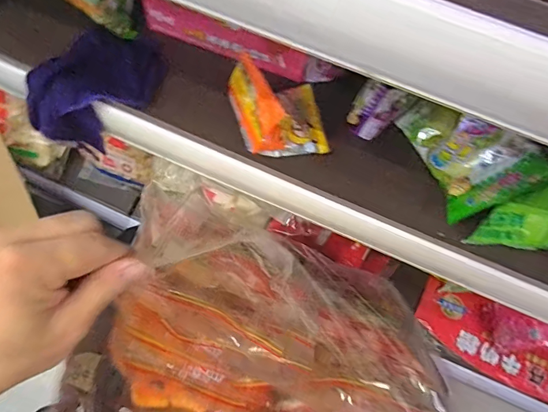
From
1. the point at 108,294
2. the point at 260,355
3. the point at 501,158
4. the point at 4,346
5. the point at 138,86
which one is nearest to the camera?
the point at 4,346

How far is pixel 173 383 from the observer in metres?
0.338

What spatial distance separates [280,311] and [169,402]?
0.436 feet

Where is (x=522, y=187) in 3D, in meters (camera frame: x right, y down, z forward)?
(0.217, -0.013, 0.391)

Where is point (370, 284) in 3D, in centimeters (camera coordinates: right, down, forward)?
(12.0, 10.2, 53.0)

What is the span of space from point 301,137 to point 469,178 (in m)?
0.173

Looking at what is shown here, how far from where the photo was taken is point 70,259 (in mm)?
209

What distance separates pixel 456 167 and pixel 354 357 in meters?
0.224

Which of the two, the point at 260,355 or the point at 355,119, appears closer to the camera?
the point at 260,355

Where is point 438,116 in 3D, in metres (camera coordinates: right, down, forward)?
(0.165, -0.089, 0.451)

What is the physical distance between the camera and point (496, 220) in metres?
0.417

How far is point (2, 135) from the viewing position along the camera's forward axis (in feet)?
2.107

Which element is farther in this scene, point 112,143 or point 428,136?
point 112,143

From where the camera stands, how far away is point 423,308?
721 millimetres

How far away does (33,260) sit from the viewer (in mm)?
196

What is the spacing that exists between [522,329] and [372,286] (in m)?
0.298

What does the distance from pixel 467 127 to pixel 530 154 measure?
6.0cm

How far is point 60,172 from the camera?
72.1cm

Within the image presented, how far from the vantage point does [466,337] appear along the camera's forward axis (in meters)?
0.720

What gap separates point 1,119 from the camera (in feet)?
2.089

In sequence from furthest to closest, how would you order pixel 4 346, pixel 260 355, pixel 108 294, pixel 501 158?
pixel 501 158
pixel 260 355
pixel 108 294
pixel 4 346

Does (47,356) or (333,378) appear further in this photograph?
(333,378)

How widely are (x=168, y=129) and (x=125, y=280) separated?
0.309 meters
